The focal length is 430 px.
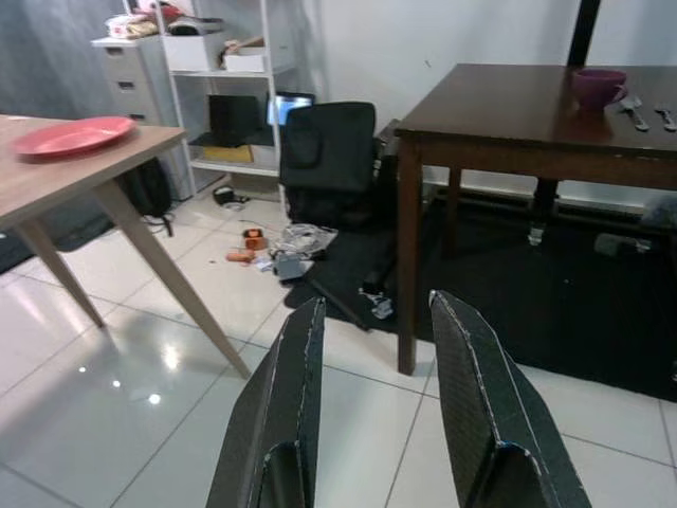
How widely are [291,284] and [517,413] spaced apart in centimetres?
140.3

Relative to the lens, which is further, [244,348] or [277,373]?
[244,348]

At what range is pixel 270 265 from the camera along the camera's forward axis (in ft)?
5.11

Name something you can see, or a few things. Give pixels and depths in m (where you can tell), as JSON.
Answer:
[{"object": "purple bowl", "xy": [599, 86]}, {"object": "black chair", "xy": [327, 159]}, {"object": "red plate", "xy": [73, 139], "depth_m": 0.794}, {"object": "black rug", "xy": [550, 319]}, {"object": "dark wooden table", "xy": [507, 110]}]

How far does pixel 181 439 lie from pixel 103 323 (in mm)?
555

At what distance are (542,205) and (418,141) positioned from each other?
2.893 feet

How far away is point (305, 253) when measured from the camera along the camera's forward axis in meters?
1.58

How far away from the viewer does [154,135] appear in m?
0.79

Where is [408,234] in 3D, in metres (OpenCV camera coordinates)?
(0.133, -0.037, 0.880)

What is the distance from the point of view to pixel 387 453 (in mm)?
938

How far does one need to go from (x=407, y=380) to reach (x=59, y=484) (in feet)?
2.66

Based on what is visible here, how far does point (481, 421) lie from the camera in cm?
7.3

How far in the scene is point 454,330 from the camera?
91 mm

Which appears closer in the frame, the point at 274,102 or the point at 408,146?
the point at 408,146

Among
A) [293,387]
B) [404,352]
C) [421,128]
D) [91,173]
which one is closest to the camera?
[293,387]

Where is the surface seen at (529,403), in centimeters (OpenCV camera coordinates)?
(3.1, 2.5, 7.2)

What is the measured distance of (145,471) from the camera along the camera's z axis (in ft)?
3.10

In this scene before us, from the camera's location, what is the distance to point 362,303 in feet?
4.36
